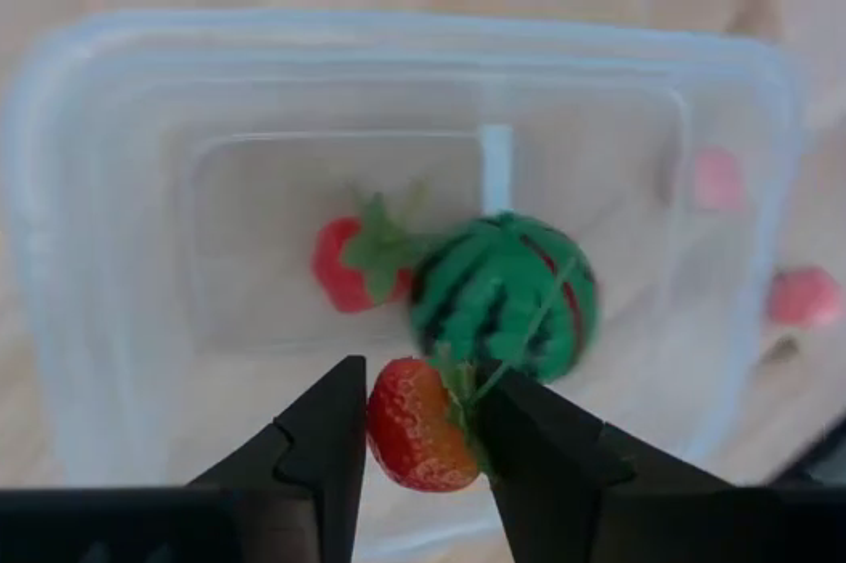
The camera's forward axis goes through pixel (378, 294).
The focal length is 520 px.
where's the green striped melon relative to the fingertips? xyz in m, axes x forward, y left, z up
(0.045, -0.027, 0.012)

